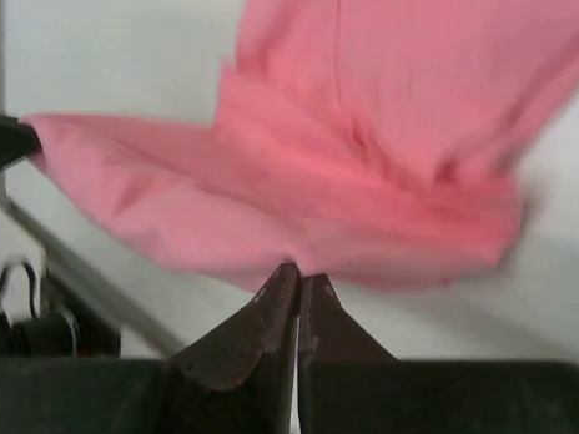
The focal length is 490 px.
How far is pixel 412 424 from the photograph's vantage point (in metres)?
0.03

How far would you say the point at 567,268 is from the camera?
0.21 meters

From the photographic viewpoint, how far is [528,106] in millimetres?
214

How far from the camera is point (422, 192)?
0.811 feet

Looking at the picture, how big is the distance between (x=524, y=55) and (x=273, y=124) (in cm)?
15.5

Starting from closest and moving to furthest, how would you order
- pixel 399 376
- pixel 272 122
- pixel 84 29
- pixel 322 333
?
pixel 399 376, pixel 322 333, pixel 272 122, pixel 84 29

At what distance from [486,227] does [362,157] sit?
0.08 m

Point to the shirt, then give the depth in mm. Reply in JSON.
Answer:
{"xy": [358, 155], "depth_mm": 273}

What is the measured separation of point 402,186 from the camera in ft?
0.84

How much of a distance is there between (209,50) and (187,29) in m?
0.03

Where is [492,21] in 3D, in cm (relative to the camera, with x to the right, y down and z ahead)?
(9.4, -9.1, 22.2)

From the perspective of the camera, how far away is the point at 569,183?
20.6cm

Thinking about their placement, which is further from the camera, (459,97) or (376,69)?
(376,69)

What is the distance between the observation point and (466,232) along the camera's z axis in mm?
231

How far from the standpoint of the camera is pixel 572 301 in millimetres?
210

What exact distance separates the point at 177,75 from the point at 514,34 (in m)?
0.27

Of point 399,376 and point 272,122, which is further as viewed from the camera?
point 272,122

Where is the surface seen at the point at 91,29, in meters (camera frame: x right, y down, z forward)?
(-0.193, -0.183, 0.490)
